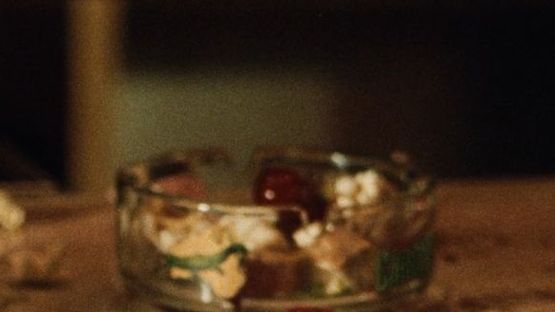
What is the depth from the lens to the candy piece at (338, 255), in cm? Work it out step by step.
Edges: (295, 244), (371, 244)
Actual size parallel to the image plane ≈ 2.4 cm
Size in pixels = 371 - 295 = 76 px
Focal length ≈ 3600 px
Distance from the camera = focal length · actual size / size in pixels = 3600 · 2.4 / 76 = 113.7 cm
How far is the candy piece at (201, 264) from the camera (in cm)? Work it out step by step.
Edges: (164, 254), (247, 254)
Actual size parallel to the image plane ≈ 2.6 cm
Size in pixels = 247 - 164 = 83 px
Distance from the camera = focal length · actual size / size in pixels = 3600 · 2.6 / 83 = 112.8 cm
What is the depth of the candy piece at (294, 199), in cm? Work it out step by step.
Edges: (265, 163), (320, 223)
Actual size parallel to the image plane ≈ 2.6 cm
Size in pixels = √((320 - 265)² + (223 - 163)²) = 81 px
Distance from the camera = focal length · actual size / size in pixels = 3600 · 2.6 / 81 = 115.6 cm
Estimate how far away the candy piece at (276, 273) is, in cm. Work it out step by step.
Edges: (245, 274), (311, 274)
Actual size parallel to the image plane ≈ 2.0 cm
Size in pixels = 311 - 245 = 66 px
Distance from the camera = focal length · actual size / size in pixels = 3600 · 2.0 / 66 = 109.1 cm
